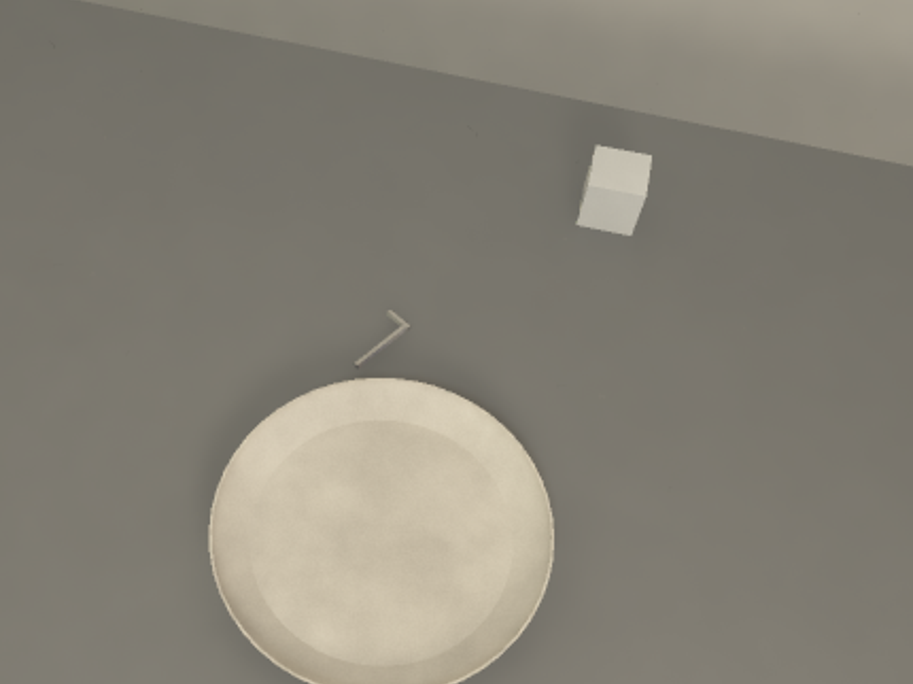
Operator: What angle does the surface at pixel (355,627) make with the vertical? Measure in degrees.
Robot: Around 90°
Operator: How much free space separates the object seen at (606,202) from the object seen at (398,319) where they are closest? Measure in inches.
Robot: Around 4 inches
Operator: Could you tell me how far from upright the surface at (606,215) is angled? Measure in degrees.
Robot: Around 0°
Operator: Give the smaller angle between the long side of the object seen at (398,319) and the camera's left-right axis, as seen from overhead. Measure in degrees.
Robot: Around 47°
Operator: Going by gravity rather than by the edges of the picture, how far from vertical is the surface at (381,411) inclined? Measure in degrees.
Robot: Around 65°
